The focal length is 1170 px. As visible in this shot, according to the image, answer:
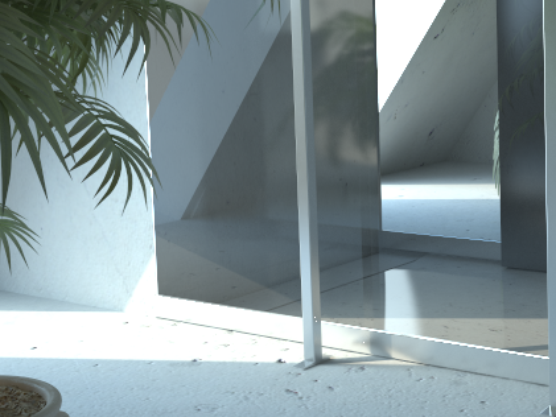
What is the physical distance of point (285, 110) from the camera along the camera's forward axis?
8.87 feet

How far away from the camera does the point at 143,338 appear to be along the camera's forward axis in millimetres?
2892

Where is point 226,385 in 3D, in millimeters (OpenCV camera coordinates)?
(-105, 369, 2487)

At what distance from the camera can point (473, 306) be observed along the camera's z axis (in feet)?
8.05

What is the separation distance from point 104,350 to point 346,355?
58cm

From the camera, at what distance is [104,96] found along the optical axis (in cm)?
309

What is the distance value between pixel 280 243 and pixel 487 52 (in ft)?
2.38

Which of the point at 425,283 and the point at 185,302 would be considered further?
the point at 185,302

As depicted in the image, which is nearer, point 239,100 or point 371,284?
point 371,284

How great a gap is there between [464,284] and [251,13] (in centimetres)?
81

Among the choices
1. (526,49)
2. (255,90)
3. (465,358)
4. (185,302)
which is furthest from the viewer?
(185,302)

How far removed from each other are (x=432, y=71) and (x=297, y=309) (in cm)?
68

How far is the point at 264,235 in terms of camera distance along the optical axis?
2.80 m

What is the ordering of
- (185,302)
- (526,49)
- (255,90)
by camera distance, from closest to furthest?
(526,49), (255,90), (185,302)

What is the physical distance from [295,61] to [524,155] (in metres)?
0.54

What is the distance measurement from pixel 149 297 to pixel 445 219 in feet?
3.12

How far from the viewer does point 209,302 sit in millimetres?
2957

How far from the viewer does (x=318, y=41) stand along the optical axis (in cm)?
261

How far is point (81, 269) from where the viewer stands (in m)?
3.25

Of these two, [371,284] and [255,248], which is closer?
[371,284]

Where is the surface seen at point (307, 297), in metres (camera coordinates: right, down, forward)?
(0.07, 0.19, 2.58)

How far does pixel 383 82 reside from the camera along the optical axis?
2.51 m

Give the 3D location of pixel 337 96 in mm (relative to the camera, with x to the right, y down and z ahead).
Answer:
(133, -249, 2602)
